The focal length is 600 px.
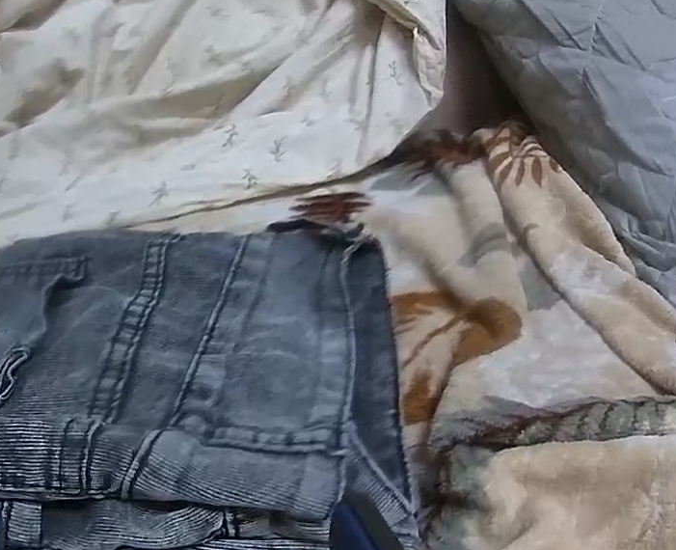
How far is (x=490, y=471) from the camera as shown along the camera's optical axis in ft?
0.741

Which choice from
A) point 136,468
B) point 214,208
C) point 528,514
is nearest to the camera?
point 136,468

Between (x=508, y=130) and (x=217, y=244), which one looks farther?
(x=508, y=130)

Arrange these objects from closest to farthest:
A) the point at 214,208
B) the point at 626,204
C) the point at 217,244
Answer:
the point at 217,244, the point at 626,204, the point at 214,208

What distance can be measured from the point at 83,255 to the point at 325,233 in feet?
0.441

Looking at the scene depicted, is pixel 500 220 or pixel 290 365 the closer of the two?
pixel 290 365

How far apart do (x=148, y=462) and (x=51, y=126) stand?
0.445 metres

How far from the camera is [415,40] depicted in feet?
1.714

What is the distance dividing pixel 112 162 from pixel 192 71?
128mm

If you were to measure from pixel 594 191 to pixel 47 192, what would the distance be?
0.458m

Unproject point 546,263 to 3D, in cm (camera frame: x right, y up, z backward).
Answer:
(14.7, 1.1, -39.6)

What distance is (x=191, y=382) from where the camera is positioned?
0.753 ft

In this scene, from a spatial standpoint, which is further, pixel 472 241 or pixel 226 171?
pixel 226 171

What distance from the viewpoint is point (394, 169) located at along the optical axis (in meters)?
0.553

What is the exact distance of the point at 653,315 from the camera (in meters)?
0.350

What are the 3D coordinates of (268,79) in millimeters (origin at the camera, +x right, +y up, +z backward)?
(-58, 189, -548)

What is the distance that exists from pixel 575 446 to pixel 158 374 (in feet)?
0.586

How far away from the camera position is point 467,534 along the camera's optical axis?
21.7 cm

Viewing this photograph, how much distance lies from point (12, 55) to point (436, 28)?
0.419 metres

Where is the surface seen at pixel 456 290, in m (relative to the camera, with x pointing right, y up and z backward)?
(0.074, -0.008, -0.363)

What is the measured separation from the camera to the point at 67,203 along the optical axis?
1.492ft

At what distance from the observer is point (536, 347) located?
0.322m

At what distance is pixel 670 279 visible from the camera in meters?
0.354
